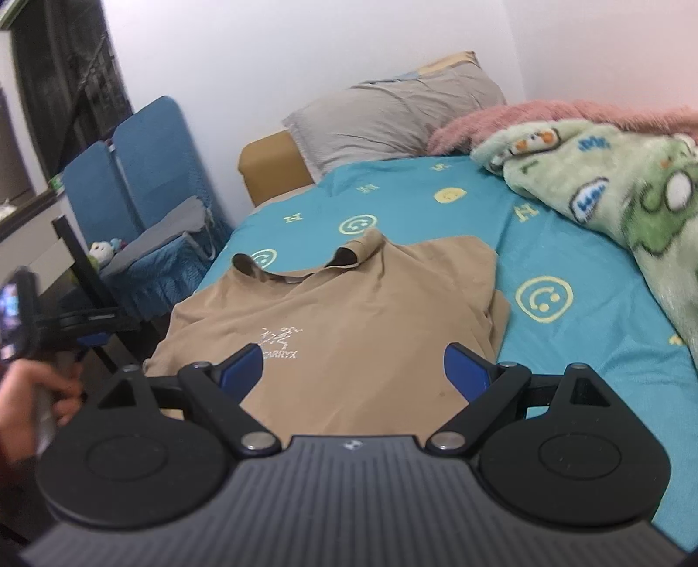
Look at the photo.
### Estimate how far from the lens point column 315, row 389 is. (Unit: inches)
Point column 315, row 389 sits 11.2in from the camera.

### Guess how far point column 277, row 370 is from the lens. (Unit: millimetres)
Looking through the camera, point column 277, row 370 is about 328mm away.

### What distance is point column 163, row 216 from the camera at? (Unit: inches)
The range from the camera to point column 163, row 216 is 46.4in.

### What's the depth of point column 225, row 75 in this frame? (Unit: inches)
From where the picture was taken, point column 225, row 75 is about 37.8in away.

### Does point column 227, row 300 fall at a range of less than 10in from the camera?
no

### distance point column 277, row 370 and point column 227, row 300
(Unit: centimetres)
Taking depth into account, point column 277, row 370 and point column 227, row 300 are 20.1cm apart.

